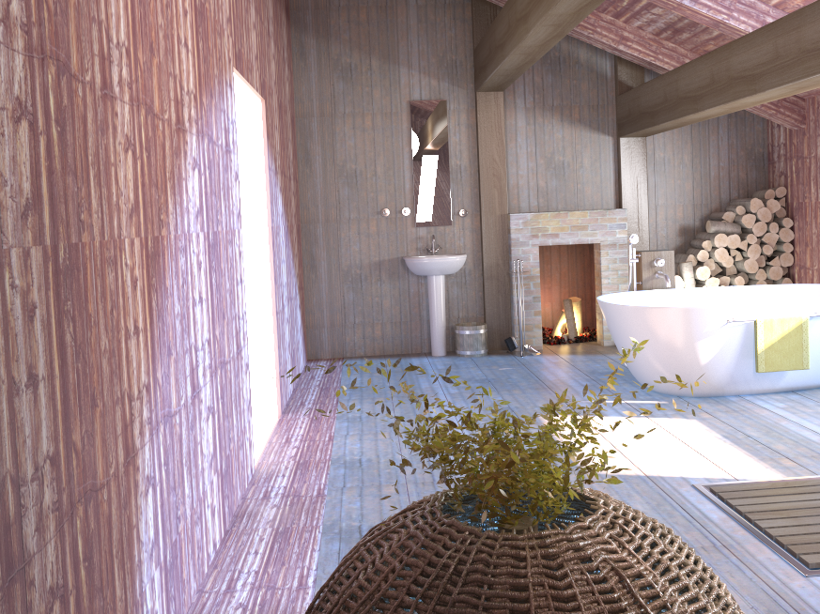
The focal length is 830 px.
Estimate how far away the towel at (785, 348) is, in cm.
543.1
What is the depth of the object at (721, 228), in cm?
780.2
